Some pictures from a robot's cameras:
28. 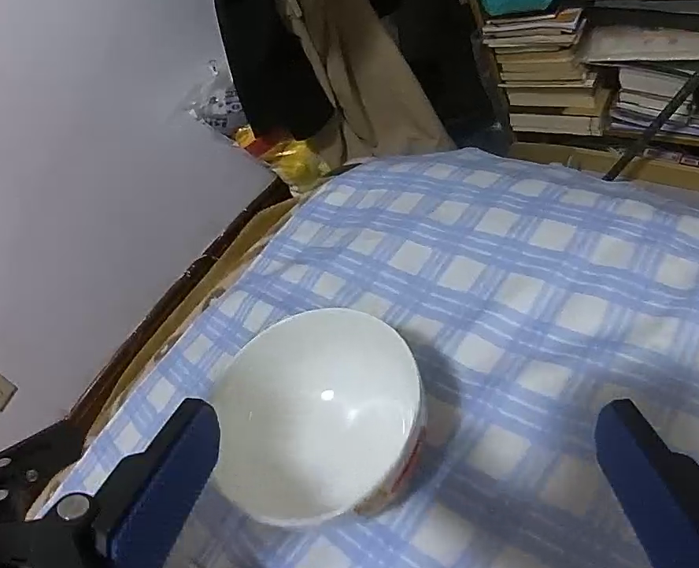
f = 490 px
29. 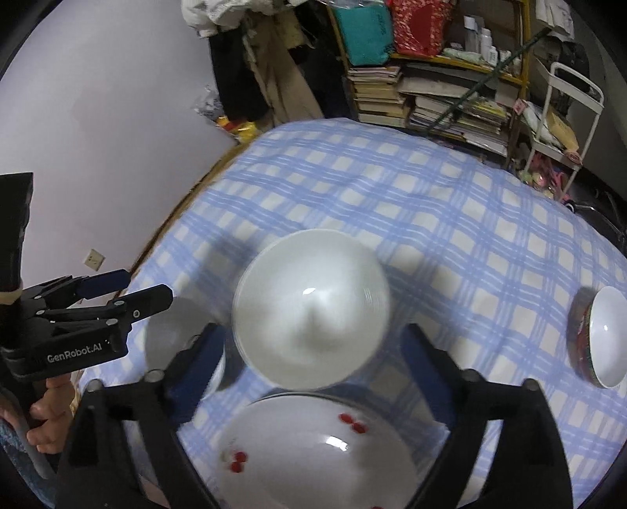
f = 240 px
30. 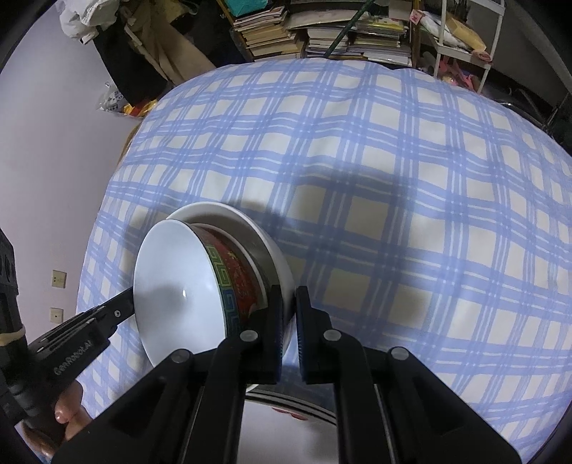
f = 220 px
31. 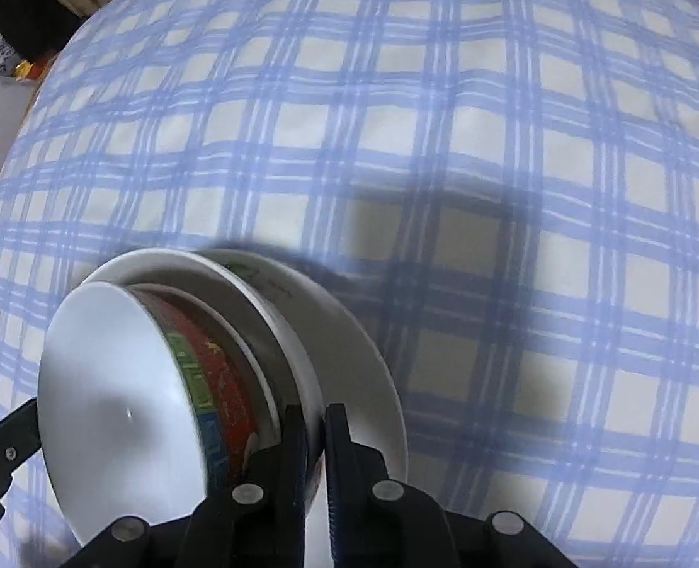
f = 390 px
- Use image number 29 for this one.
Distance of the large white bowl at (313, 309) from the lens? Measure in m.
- 0.236 m
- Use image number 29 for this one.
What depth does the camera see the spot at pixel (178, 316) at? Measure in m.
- 0.240 m
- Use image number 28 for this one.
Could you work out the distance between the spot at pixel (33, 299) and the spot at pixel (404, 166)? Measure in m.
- 0.979 m
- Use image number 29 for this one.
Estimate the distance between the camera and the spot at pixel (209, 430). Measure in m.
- 0.212 m
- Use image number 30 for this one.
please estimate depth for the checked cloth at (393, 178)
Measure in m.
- 0.162 m
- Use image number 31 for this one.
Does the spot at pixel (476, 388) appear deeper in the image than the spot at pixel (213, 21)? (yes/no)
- no
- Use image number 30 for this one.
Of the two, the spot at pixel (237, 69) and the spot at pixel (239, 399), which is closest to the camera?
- the spot at pixel (239, 399)
